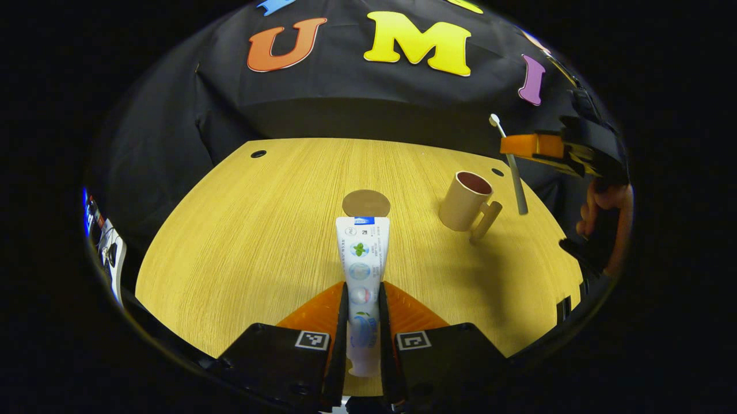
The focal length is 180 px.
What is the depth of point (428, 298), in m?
0.216
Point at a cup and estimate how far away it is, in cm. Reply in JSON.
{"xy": [466, 200], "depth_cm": 26.5}
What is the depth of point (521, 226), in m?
0.327
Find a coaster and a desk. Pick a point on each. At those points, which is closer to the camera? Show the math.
Coaster: pixel (367, 202), depth: about 34.3 cm
Desk: pixel (242, 241), depth: about 25.1 cm
Compare the depths: 25.1 < 34.3
Closer: desk
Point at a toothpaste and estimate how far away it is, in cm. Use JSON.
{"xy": [363, 258], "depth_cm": 12.6}
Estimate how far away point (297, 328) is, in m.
0.075
